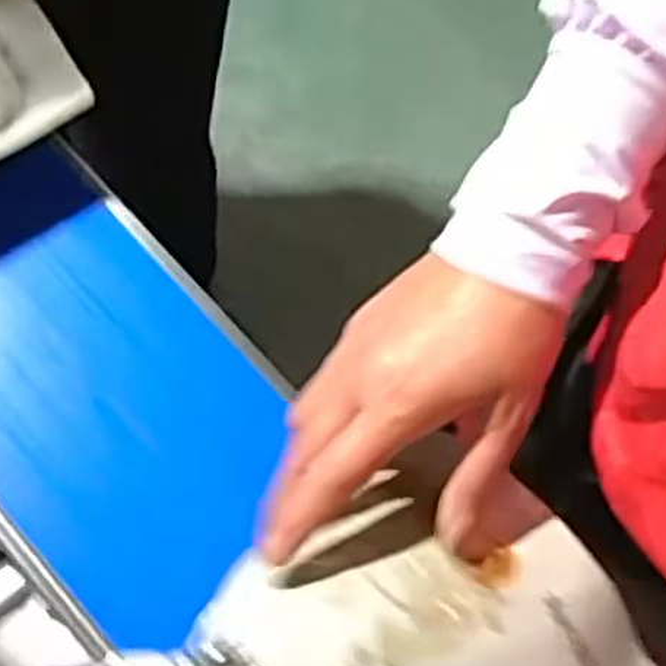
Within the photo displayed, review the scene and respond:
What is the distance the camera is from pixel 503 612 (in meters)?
0.38

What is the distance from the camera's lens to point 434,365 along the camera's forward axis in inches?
14.13

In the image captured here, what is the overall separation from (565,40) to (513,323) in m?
0.11

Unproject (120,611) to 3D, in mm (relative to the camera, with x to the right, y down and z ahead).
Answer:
(-95, 125, 422)

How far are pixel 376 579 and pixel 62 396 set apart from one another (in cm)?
18.5

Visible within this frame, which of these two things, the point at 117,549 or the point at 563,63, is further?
the point at 117,549

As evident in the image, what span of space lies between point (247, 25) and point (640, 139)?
132.0 centimetres

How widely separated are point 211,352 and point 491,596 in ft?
0.62

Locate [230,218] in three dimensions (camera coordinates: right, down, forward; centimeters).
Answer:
(-15.5, -16.6, 145.7)

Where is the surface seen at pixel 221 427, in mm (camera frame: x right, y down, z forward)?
(-55, 47, 471)

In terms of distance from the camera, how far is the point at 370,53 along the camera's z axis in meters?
1.65

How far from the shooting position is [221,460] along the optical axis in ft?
1.52

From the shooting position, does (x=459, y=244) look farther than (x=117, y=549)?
No

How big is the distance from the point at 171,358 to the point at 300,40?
1.23 meters

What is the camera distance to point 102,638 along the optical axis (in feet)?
1.36

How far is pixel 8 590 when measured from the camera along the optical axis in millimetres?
444

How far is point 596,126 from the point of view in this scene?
35.7cm

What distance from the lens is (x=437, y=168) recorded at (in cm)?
162.9

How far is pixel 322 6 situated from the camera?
1.64m

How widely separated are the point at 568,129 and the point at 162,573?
0.26m
